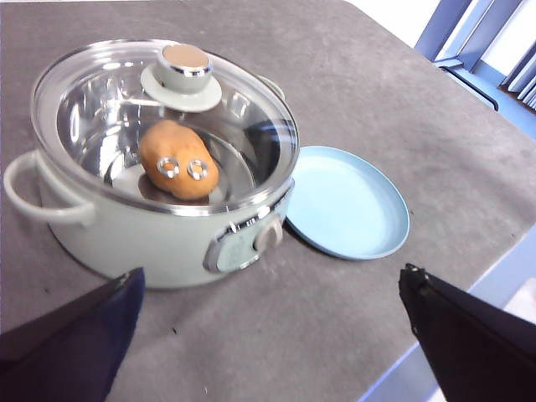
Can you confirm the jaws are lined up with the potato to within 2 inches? nope
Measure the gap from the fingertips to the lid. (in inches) Something like 12.0 inches.
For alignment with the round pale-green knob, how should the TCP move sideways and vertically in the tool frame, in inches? You'd go 2.9 inches left and 2.6 inches up.
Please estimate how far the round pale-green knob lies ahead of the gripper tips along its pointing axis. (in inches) 8.6 inches ahead.
